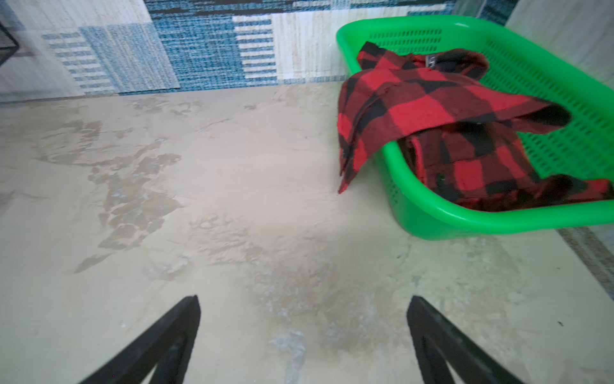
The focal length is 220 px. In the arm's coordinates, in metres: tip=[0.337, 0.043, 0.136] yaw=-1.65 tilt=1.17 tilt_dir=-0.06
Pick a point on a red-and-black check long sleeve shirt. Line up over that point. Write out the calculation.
Red-and-black check long sleeve shirt: at (431, 116)
Where the gripper would land: (307, 348)
Error right in the picture ≈ 0.109 m
Error up in the picture ≈ 0.134 m
Picture right, in the arm's axes = (cos(yaw), sin(yaw)) = (cos(-1.65), sin(-1.65)) = (-0.079, -0.997)
Picture up, in the arm's axes = (-sin(yaw), cos(yaw)) = (0.997, -0.079)
Move = error right × picture right + error up × picture up = 0.109 × (-0.079, -0.997) + 0.134 × (0.997, -0.079) = (0.125, -0.119) m
New position = tip + move = (0.337, 0.043) + (0.125, -0.119) = (0.462, -0.076) m
Distance to move = √(0.125² + (-0.119)²) = 0.173 m
Lined up before the move (within 0.02 m)? 0.173 ≥ 0.02, so no
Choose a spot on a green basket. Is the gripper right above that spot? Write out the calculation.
Green basket: at (498, 226)
Where the gripper would land: (307, 348)
Error right in the picture ≈ 0.133 m
Error up in the picture ≈ 0.053 m
Picture right, in the arm's axes = (cos(yaw), sin(yaw)) = (cos(-1.65), sin(-1.65)) = (-0.079, -0.997)
Picture up, in the arm's axes = (-sin(yaw), cos(yaw)) = (0.997, -0.079)
Move = error right × picture right + error up × picture up = 0.133 × (-0.079, -0.997) + 0.053 × (0.997, -0.079) = (0.042, -0.137) m
New position = tip + move = (0.337, 0.043) + (0.042, -0.137) = (0.379, -0.094) m
Distance to move = √(0.042² + (-0.137)²) = 0.143 m
Lined up (within 0.02 m)? 0.143 ≥ 0.02, so no
